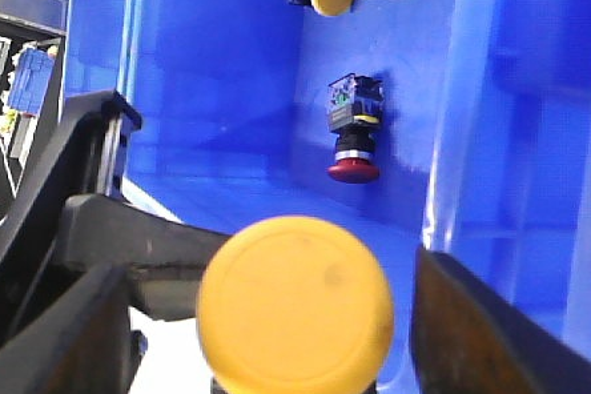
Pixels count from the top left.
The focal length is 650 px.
- tool tip to the dark red button at (352, 145) along axis: 0.377 m
- the dark red button at (352, 145) side-to-side offset: 0.073 m to the right
- the yellow cap at (294, 313) sideways correction: 0.004 m to the right
- distance from camera to the yellow cap at (294, 313): 0.102 m
